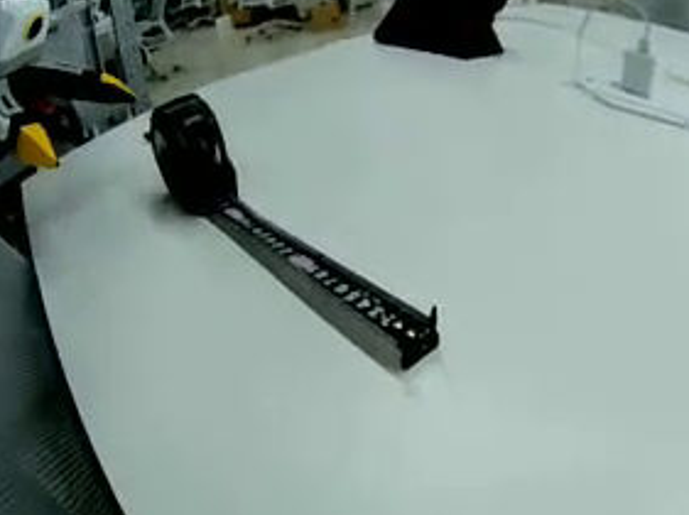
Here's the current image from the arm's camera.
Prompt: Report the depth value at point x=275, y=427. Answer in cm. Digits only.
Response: 23.0

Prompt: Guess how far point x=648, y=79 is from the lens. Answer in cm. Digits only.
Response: 48.8

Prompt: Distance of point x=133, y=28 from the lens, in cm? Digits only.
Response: 109.6

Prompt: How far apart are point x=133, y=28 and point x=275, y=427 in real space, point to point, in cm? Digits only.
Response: 117.7

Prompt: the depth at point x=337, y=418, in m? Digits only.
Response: 0.229

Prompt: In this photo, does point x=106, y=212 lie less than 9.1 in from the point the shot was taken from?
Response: Nope

